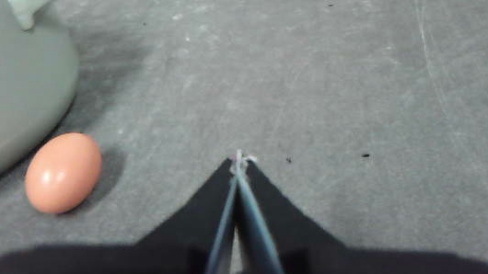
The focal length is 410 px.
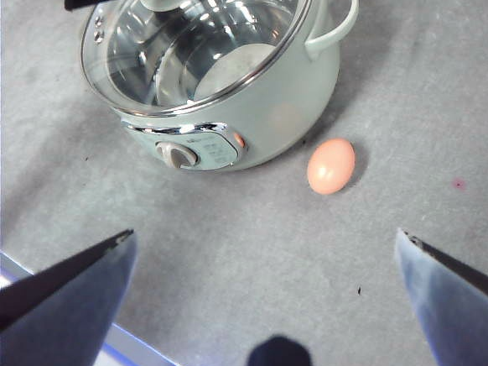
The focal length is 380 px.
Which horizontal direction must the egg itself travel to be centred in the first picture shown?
right
